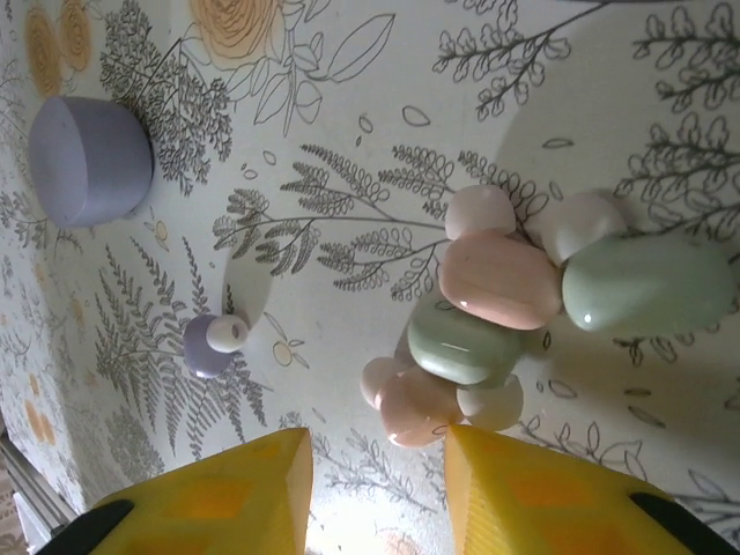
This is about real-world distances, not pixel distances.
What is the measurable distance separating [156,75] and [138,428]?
17.7 cm

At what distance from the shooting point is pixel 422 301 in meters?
0.10

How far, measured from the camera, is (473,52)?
0.268 feet

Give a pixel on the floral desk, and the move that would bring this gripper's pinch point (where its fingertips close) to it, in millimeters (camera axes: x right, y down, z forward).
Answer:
(347, 139), offset (-7, -67, 11)

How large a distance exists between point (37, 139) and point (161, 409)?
12.3 centimetres

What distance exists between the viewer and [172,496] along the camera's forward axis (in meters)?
0.07

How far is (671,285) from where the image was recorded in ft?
0.20

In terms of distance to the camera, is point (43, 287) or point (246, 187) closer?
point (246, 187)

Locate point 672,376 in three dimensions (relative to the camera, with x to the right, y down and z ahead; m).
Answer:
(0.049, 0.016, 0.073)

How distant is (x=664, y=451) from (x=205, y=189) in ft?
0.45

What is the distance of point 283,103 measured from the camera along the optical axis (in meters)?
0.12

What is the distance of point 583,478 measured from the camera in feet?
0.22

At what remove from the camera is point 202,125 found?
139mm

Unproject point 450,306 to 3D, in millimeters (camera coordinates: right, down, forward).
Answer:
(15, 6, 88)

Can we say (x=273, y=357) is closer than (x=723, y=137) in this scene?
No

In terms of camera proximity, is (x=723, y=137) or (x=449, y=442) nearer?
(x=723, y=137)

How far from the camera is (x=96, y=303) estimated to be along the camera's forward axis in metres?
0.23

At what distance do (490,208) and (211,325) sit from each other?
0.10 m
